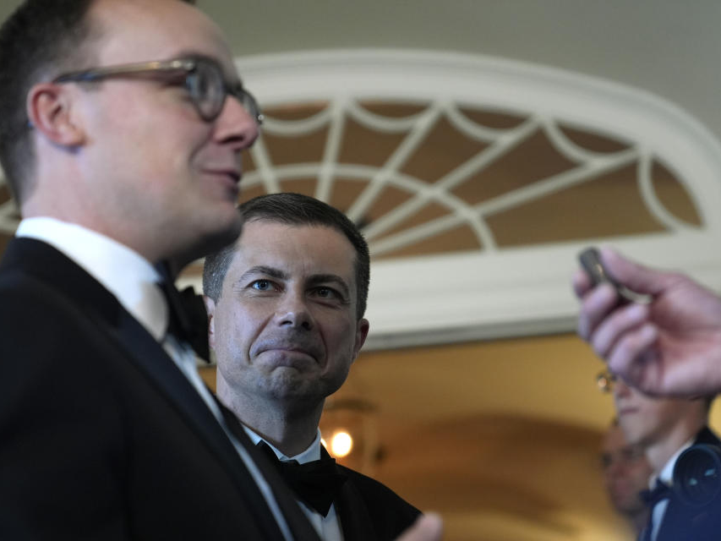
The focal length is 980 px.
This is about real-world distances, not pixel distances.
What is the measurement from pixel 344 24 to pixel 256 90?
20.7 inches

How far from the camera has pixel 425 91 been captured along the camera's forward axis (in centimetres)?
454

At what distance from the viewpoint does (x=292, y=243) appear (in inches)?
72.0

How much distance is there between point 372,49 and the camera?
14.9 ft

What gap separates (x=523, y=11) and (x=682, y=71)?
29.7 inches

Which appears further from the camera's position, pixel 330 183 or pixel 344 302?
pixel 330 183

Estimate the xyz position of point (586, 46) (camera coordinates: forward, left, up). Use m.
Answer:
(4.31, -0.99, 0.98)

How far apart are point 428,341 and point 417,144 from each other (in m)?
0.91

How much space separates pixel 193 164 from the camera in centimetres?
113

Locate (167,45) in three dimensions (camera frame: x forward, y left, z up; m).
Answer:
(1.17, 0.23, 0.27)

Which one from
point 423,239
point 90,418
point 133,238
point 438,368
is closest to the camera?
point 90,418

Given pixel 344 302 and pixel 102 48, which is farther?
pixel 344 302

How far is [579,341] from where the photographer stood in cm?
740

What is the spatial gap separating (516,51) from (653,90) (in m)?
0.65

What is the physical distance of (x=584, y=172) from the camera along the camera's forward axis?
449 cm

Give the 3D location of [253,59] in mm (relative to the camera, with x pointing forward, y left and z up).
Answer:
(4532, 494, 970)

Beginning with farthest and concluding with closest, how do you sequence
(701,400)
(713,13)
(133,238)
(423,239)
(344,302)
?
(423,239), (713,13), (701,400), (344,302), (133,238)

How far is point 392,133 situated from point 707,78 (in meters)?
1.40

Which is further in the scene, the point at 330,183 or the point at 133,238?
the point at 330,183

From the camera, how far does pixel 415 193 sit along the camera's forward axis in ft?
14.9

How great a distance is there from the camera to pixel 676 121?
178 inches

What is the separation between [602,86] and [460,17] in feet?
2.52

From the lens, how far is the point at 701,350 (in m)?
1.23
